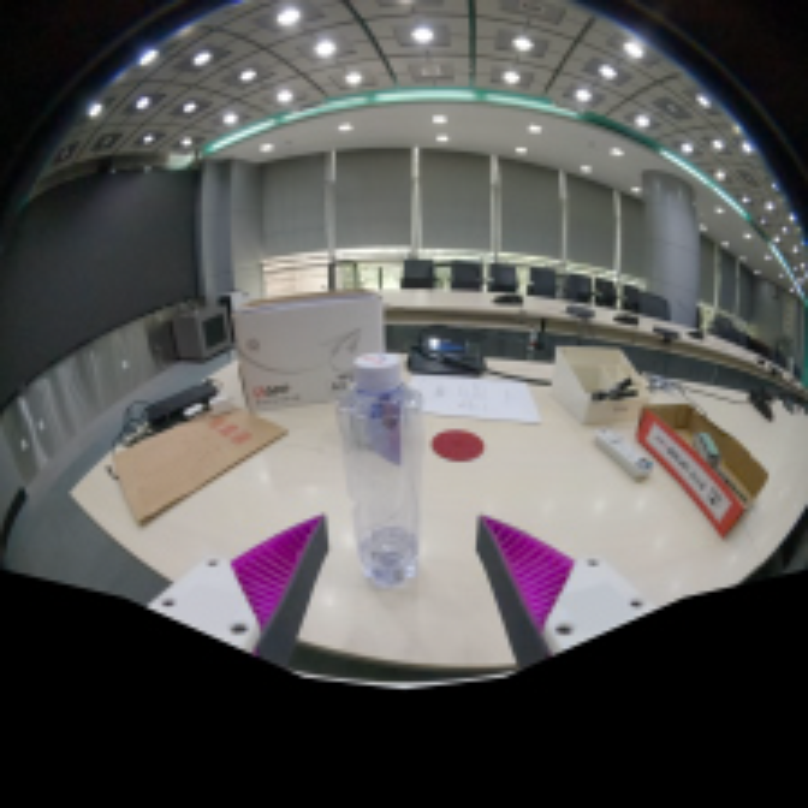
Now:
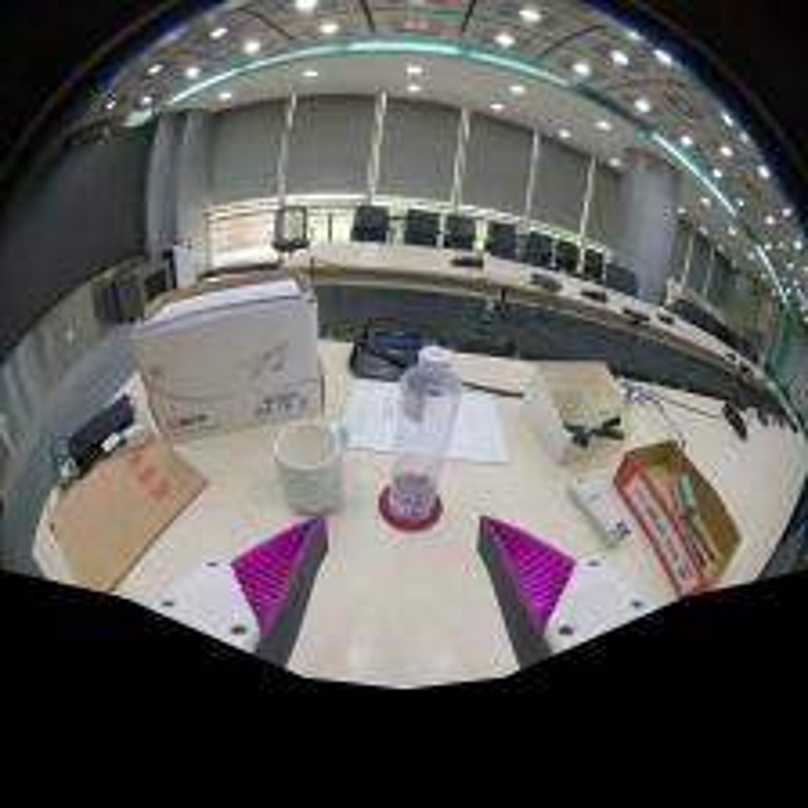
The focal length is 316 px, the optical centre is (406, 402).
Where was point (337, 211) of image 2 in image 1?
[386, 265]
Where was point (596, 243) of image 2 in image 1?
[631, 277]
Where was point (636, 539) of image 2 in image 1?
[659, 473]
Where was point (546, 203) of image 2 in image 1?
[580, 243]
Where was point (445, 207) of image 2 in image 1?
[487, 256]
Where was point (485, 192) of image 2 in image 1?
[522, 238]
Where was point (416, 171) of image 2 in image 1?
[456, 222]
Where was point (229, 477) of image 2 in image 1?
[305, 429]
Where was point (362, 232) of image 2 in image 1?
[411, 283]
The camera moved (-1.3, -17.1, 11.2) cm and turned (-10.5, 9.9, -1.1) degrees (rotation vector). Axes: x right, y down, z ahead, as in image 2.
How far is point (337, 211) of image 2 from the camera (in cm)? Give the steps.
Match in image 1: (386, 265)
Lens distortion: too large to triangulate
Depth ≈ 404.9 cm
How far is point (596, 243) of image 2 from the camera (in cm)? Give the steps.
Match in image 1: (631, 277)
Lens distortion: too large to triangulate
Depth ≈ 483.5 cm
